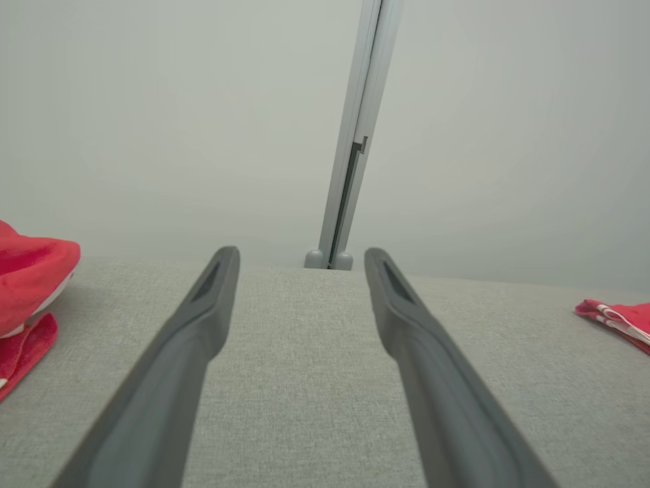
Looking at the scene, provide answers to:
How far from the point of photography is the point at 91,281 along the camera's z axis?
13.67 inches

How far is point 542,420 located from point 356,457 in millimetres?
161

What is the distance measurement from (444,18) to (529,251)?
1.907 feet

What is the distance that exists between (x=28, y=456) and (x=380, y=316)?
0.798 ft

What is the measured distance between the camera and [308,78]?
0.60 meters

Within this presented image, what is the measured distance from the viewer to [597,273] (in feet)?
2.97

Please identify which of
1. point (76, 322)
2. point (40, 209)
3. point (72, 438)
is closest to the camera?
point (72, 438)

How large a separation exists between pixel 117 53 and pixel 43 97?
0.533ft

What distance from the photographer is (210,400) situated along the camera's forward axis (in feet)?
0.79

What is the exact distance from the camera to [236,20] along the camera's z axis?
0.54m

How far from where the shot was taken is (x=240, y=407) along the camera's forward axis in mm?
239

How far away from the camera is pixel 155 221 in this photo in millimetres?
685

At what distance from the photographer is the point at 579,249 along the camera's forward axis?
0.86m

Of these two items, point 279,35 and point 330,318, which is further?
point 279,35

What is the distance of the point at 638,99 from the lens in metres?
0.69

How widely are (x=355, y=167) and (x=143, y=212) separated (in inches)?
17.93

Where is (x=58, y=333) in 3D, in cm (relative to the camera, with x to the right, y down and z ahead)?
(-23.0, 7.8, 27.2)

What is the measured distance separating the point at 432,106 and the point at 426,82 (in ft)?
0.15

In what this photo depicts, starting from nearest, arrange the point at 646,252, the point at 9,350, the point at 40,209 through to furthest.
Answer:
the point at 9,350 < the point at 40,209 < the point at 646,252

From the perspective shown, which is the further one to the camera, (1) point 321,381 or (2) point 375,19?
(2) point 375,19

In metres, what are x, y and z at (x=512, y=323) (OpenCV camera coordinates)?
(0.218, 0.093, 0.396)

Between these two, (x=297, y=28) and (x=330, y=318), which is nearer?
(x=330, y=318)

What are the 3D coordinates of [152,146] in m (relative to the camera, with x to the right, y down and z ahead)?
(-0.335, -0.188, 0.617)
